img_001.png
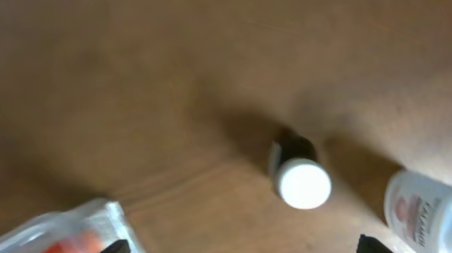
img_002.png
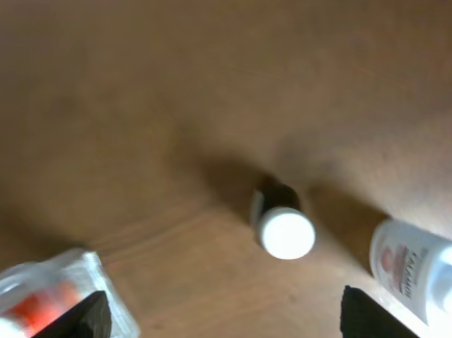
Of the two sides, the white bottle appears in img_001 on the right.
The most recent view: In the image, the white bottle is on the right.
